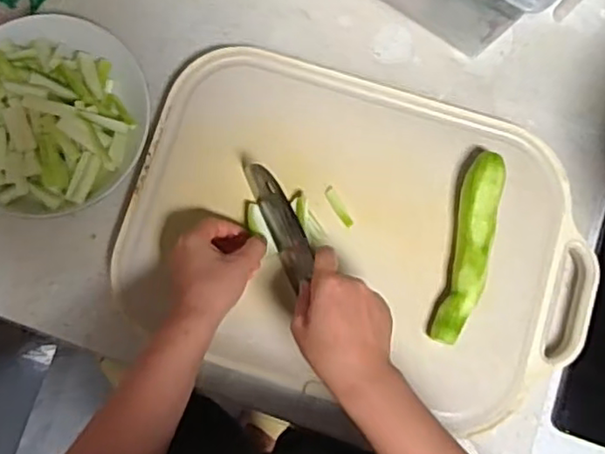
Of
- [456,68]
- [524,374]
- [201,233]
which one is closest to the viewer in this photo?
[201,233]

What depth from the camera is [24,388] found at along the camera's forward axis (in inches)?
52.77

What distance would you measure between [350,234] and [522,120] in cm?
21.7

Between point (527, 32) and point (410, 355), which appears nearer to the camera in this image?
point (410, 355)

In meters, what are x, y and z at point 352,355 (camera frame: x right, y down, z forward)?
(0.035, 0.094, 0.480)

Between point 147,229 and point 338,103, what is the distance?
0.22m

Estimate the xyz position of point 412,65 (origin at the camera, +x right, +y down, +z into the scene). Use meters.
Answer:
(0.113, -0.168, 0.682)

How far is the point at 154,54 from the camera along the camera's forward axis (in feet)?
2.15

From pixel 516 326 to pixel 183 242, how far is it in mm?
318

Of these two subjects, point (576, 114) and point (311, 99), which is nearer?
point (311, 99)

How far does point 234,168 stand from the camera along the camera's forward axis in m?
0.62

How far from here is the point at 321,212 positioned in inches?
24.53

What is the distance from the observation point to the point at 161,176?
2.013 feet

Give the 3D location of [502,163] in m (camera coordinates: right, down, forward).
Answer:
(0.182, -0.059, 0.613)

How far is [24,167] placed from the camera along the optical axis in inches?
22.61

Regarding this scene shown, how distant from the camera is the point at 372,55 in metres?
0.67

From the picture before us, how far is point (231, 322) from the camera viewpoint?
1.970ft

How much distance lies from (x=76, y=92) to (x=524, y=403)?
20.21 inches

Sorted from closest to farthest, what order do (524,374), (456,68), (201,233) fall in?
1. (201,233)
2. (524,374)
3. (456,68)

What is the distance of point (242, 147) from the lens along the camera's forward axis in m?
0.62

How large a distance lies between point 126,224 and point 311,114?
209mm

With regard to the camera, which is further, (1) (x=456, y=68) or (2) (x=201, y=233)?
(1) (x=456, y=68)

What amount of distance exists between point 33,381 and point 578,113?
1172 mm
